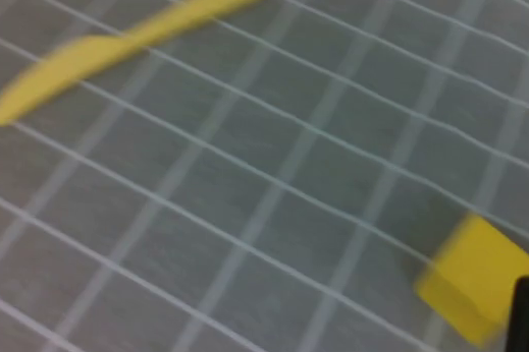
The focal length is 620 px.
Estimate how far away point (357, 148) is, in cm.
34.0
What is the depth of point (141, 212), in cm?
30.8
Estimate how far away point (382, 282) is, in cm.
30.1
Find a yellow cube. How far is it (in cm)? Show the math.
Position in the image: (476, 275)
Opposite edges: (445, 321), (511, 240)
Span in pixels = √((511 − 445)² + (321 − 240)²) = 104 px
True span ≈ 4.9 cm
Depth = focal length × true span ÷ span in pixels = 620 × 4.9 ÷ 104 = 29.2 cm
